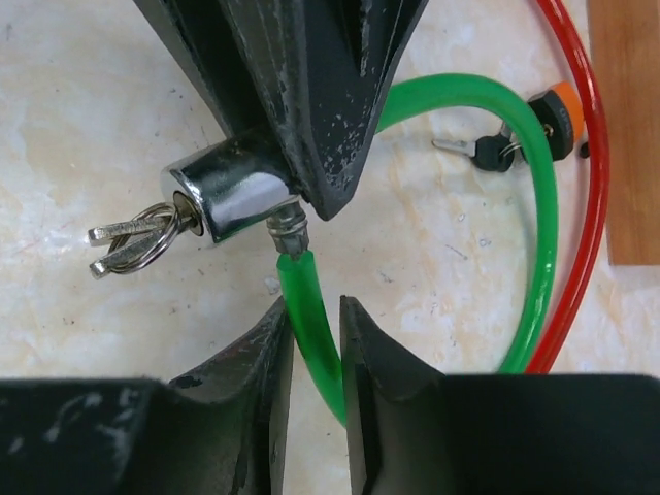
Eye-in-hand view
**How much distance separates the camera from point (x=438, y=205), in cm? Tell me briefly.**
Looks like 24.4 centimeters.

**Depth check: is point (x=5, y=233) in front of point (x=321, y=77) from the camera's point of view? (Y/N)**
N

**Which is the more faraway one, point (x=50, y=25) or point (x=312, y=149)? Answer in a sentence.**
My answer is point (x=50, y=25).

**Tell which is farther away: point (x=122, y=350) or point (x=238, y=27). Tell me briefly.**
Probably point (x=122, y=350).

